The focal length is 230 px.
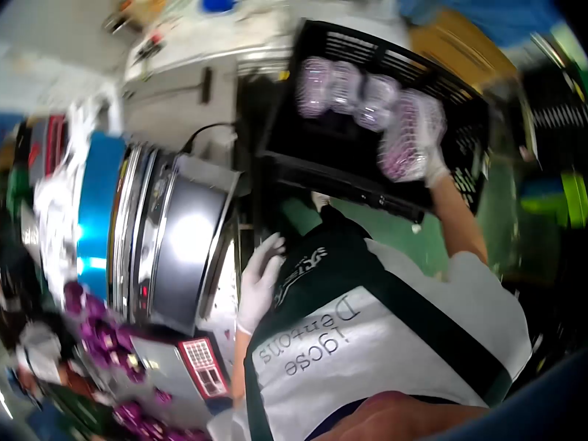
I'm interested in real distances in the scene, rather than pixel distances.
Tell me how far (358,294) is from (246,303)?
19.7 centimetres

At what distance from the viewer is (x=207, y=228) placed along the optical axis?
1.598ft

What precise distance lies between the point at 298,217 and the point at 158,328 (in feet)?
2.99

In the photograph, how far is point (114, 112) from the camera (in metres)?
0.48

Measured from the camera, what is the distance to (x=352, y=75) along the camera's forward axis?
540 mm

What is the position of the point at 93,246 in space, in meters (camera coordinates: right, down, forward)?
(-0.536, 0.070, 0.425)

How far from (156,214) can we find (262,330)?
0.37 meters

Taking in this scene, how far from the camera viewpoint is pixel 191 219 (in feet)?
1.57

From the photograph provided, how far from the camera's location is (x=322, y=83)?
0.55 m

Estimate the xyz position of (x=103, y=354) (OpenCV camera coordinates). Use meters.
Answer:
(-0.826, 0.597, 0.586)

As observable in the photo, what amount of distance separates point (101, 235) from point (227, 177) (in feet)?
1.21

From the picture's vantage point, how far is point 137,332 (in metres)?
0.64

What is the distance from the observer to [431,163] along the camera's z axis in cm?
37.9

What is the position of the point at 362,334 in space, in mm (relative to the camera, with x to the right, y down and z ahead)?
(71, 115, 200)

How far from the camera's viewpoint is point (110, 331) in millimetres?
653

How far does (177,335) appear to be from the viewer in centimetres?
69.6
